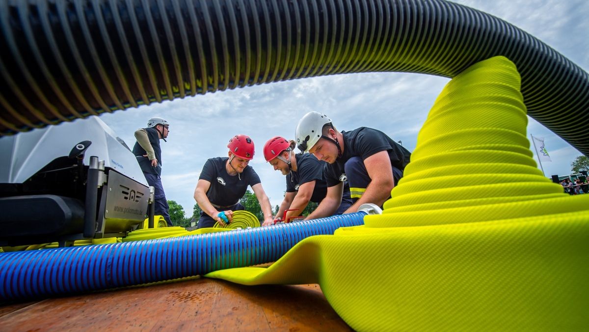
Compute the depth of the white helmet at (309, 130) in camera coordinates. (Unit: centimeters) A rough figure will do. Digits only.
237
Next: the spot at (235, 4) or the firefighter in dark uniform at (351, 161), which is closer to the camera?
spot at (235, 4)
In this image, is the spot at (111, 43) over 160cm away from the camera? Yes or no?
No
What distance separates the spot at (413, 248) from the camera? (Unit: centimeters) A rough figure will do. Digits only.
81
